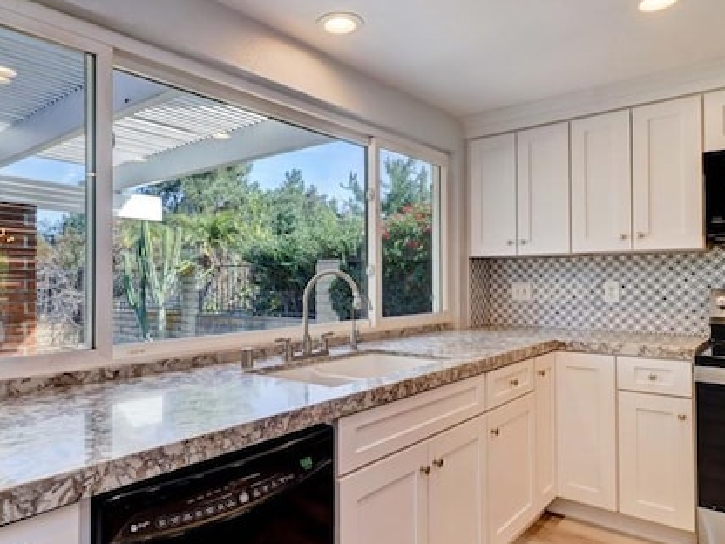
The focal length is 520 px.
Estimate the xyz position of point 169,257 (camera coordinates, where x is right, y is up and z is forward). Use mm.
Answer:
(-708, 53, 1852)

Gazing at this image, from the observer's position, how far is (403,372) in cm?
175

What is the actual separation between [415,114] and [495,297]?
1.38 metres

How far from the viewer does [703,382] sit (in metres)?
2.29

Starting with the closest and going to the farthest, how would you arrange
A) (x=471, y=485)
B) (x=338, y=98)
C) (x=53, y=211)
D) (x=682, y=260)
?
(x=53, y=211) → (x=471, y=485) → (x=338, y=98) → (x=682, y=260)

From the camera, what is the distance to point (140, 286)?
5.74 feet

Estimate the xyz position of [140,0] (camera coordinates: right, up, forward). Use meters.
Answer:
(-0.70, 0.85, 1.61)

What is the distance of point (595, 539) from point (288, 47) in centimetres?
263

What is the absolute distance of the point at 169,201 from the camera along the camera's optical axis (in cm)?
186

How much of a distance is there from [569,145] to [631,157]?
0.33 m

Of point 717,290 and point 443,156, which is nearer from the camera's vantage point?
point 717,290

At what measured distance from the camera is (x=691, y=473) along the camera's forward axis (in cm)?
236

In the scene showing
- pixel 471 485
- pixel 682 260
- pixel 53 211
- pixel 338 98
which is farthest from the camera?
pixel 682 260

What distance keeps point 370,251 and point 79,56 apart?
1.61m

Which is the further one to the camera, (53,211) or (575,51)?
(575,51)

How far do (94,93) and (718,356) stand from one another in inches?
103

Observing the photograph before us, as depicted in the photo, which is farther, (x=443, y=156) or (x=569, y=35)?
(x=443, y=156)

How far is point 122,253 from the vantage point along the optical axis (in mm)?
1702

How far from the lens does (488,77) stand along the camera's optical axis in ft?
8.74

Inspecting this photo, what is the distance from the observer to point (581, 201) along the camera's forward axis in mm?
2953

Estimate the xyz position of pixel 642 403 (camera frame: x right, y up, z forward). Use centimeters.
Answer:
(128, -61, 247)

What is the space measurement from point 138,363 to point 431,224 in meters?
2.10

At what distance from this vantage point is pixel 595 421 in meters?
2.59
